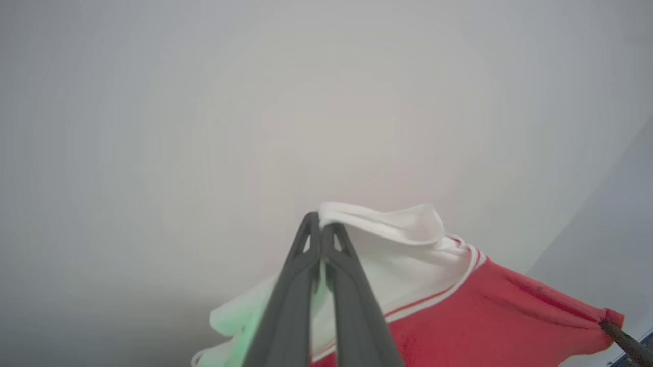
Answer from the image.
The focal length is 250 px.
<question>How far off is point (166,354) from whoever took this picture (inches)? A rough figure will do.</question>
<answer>About 15 inches.</answer>
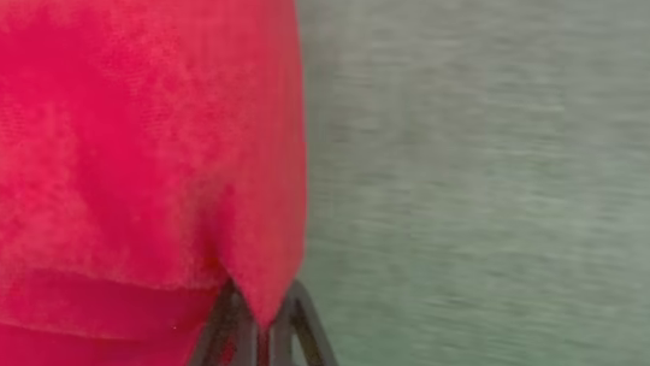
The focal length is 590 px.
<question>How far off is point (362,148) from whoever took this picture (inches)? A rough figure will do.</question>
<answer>About 5 inches.</answer>
